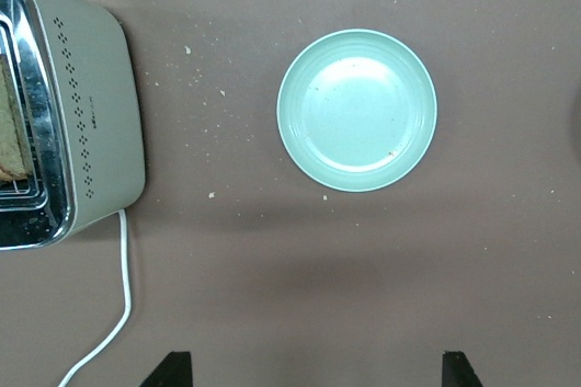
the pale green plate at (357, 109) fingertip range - 42.1 cm
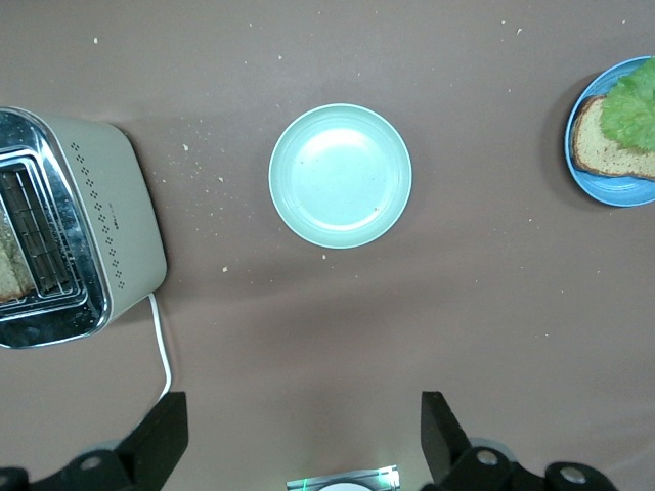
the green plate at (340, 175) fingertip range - 43.7 cm
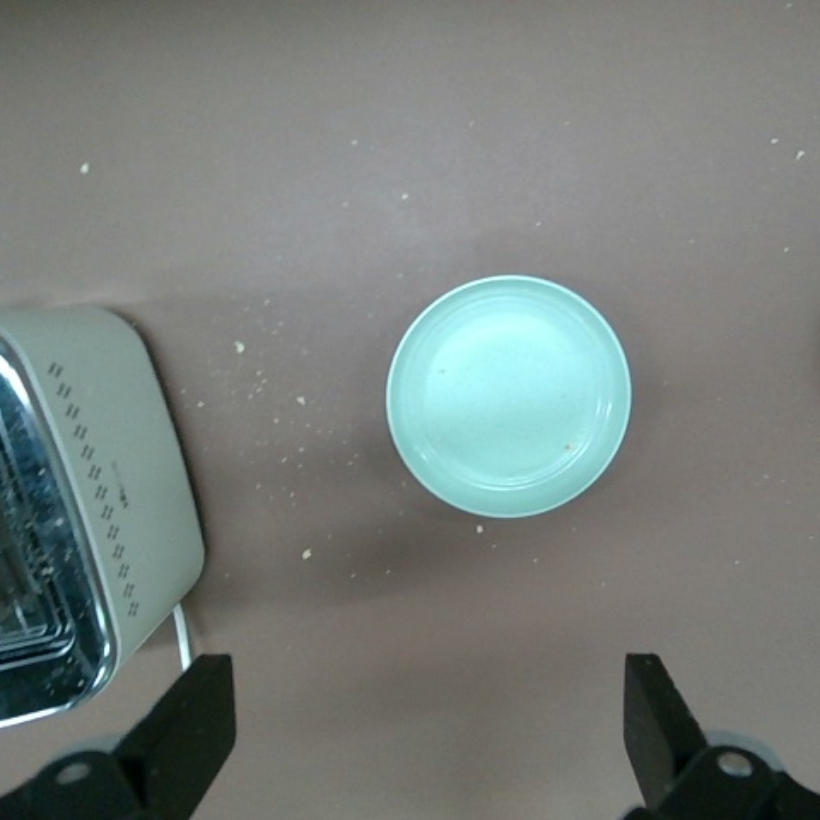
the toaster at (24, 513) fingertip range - 32.2 cm
